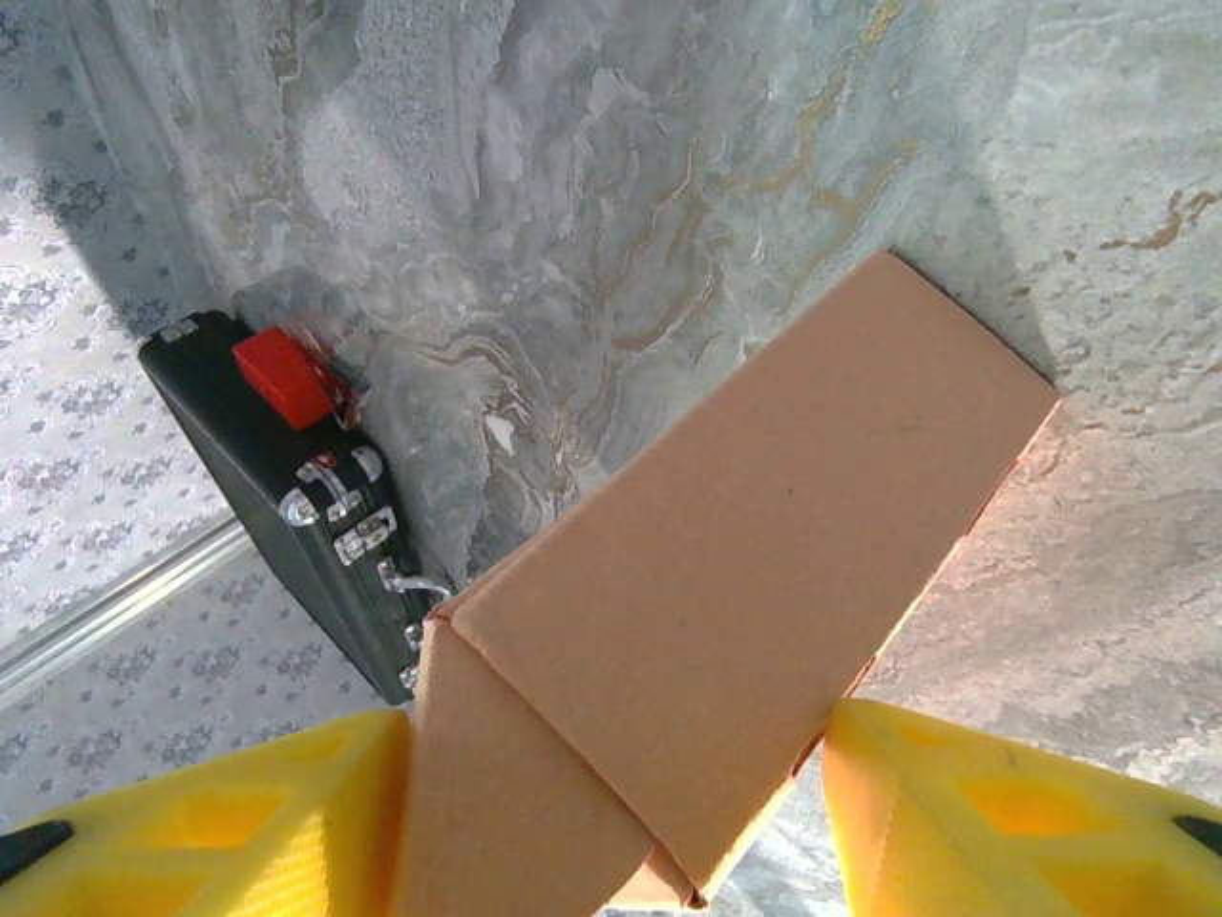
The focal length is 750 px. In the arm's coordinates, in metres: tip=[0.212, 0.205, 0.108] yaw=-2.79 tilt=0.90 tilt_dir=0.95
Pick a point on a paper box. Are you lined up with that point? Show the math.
Paper box: pixel (726, 612)
Where the gripper would land if lowered vertically: (989, 367)
Offset right in the image ~ -0.001 m
Offset up in the image ~ 0.009 m (measured parallel to the ground, though from here the point appears below the landing spot)
Image right, in the arm's axes = (cos(yaw), sin(yaw)) = (cos(-2.79), sin(-2.79)) = (-0.939, -0.344)
Image up, in the arm's axes = (-sin(yaw), cos(yaw)) = (0.344, -0.939)
Move = offset right * image right + offset up * image up = -0.001 * (-0.939, -0.344) + 0.009 * (0.344, -0.939) = (0.004, -0.008) m
Target = tip + move = (0.212, 0.205) + (0.004, -0.008) = (0.216, 0.197) m
Length of the move = sqrt(0.004**2 + (-0.008)**2) = 0.009 m
Lined up (within 0.02 m)? 0.009 < 0.02, so yes
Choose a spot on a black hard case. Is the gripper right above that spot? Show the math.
Black hard case: pixel (287, 516)
Where the gripper would land if lowered vertically: (989, 367)
Offset right in the image ~ -0.281 m
Offset up in the image ~ -0.249 m
Image right, in the arm's axes = (cos(yaw), sin(yaw)) = (cos(-2.79), sin(-2.79)) = (-0.939, -0.344)
Image up, in the arm's axes = (-sin(yaw), cos(yaw)) = (0.344, -0.939)
Move = offset right * image right + offset up * image up = -0.281 * (-0.939, -0.344) + (-0.249) * (0.344, -0.939) = (0.178, 0.330) m
Target = tip + move = (0.212, 0.205) + (0.178, 0.330) = (0.390, 0.535) m
Length of the move = sqrt(0.178**2 + 0.330**2) = 0.375 m
Lined up (within 0.02 m)? 0.375 >= 0.02, so no
